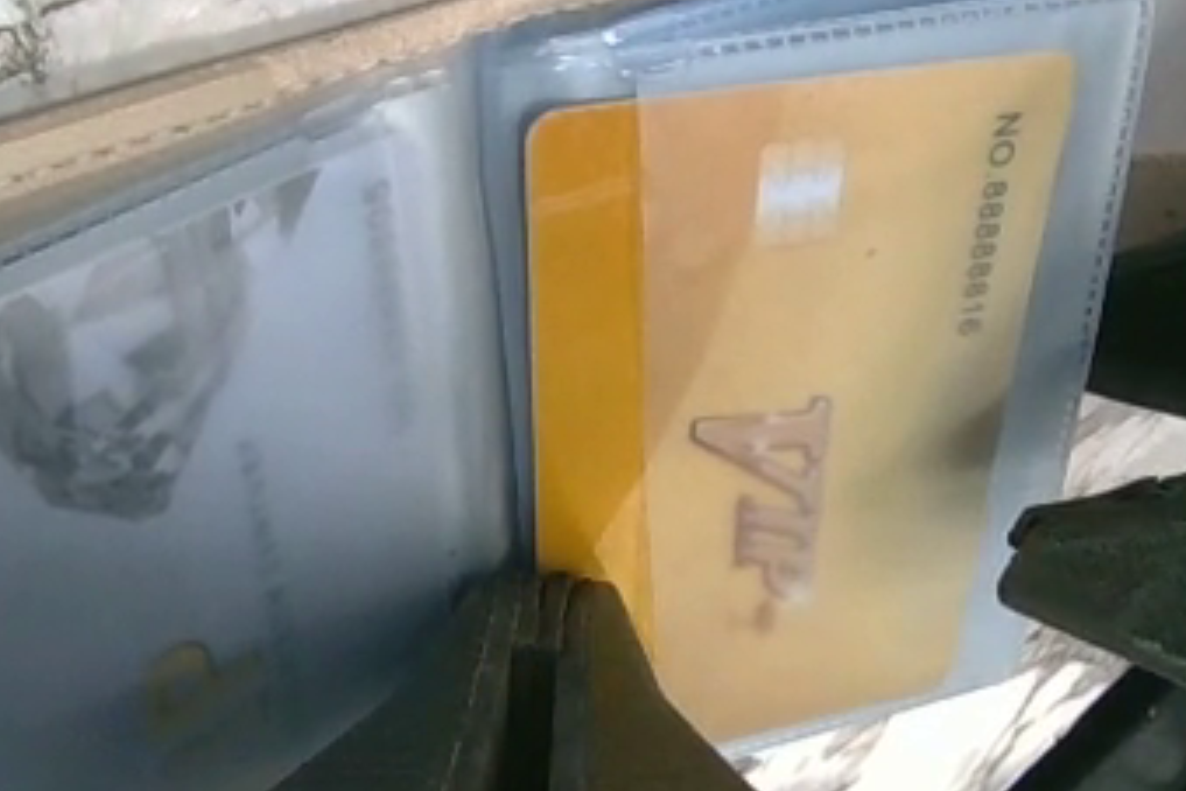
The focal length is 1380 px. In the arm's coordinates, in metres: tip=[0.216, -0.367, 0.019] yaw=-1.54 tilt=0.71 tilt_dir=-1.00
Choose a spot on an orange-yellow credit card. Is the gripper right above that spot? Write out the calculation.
Orange-yellow credit card: at (785, 271)
Spot straight below the gripper: (518, 587)
Gap right in the image ~ 0.021 m
Gap up in the image ~ 0.038 m
Image right, in the arm's axes = (cos(yaw), sin(yaw)) = (cos(-1.54), sin(-1.54)) = (0.031, -1.000)
Image up, in the arm's axes = (-sin(yaw), cos(yaw)) = (1.000, 0.031)
Move = gap right * image right + gap up * image up = 0.021 * (0.031, -1.000) + 0.038 * (1.000, 0.031) = (0.039, -0.020) m
Target = tip + move = (0.216, -0.367) + (0.039, -0.020) = (0.255, -0.387) m
Length of the move = sqrt(0.039**2 + (-0.020)**2) = 0.044 m
Lined up (within 0.02 m)? 0.044 >= 0.02, so no
